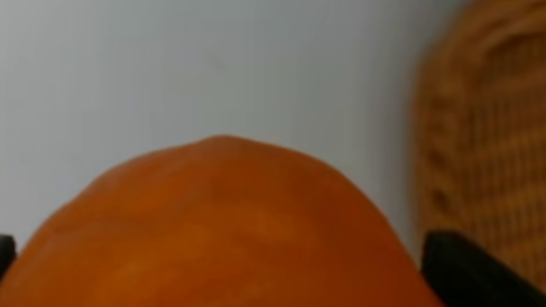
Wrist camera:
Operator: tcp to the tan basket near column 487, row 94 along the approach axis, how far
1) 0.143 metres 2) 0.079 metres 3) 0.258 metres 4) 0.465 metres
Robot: 1)
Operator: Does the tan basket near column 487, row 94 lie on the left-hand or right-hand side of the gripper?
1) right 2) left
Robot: 1)
